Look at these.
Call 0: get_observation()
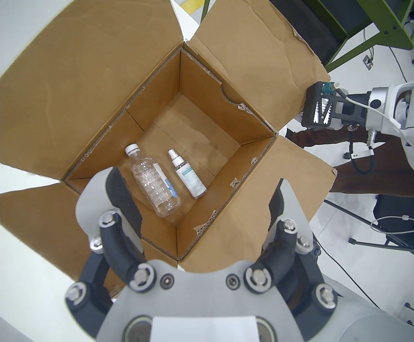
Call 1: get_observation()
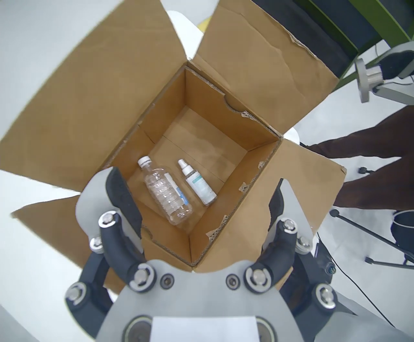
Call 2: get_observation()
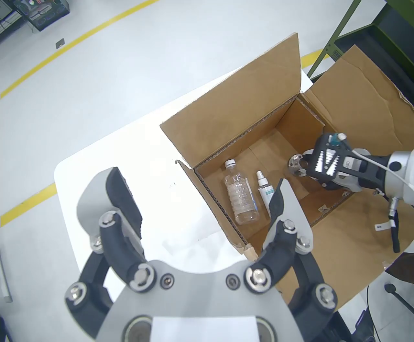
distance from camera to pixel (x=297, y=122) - 39.8 cm.
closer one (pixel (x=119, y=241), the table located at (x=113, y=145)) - Pixel (x=119, y=241).
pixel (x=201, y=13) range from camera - 140.8 cm.
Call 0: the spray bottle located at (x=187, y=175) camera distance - 38.6 cm.
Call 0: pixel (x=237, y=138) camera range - 42.4 cm.
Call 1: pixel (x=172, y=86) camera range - 28.3 cm.
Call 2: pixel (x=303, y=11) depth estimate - 129.7 cm.
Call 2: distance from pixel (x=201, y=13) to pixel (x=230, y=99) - 181.5 cm.
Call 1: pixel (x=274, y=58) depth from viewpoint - 23.5 cm.
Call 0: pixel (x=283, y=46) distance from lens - 20.9 cm.
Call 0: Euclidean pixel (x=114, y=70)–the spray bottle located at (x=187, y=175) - 25.0 cm.
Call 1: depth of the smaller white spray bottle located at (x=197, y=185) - 39.9 cm.
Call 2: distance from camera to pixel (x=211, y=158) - 34.5 cm.
